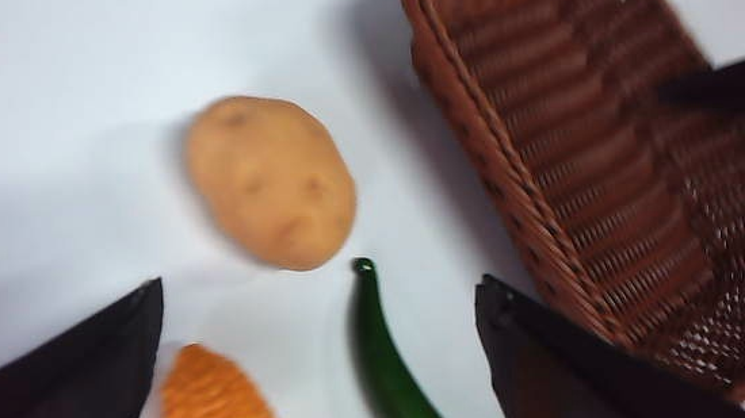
The horizontal direction the potato must move in the image to reach the cucumber is right.
The answer for where the cucumber is vertically in the image relative to the potato is down.
